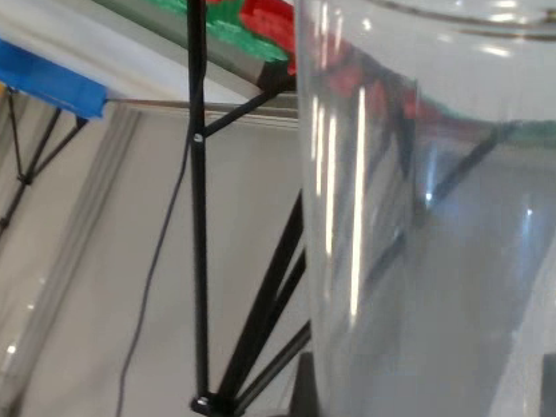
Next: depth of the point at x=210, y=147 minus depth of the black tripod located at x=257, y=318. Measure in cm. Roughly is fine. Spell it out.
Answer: One hundred twelve centimetres.
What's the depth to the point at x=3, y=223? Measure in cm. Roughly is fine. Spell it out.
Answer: Two hundred ninety-seven centimetres.
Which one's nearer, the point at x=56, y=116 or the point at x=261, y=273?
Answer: The point at x=261, y=273.
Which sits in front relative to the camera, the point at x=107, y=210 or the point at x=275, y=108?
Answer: The point at x=275, y=108.
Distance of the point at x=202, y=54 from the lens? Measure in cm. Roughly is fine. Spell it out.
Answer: Eighty-five centimetres.
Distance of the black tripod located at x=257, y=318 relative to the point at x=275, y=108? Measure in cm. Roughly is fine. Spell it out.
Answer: Seventy-six centimetres.
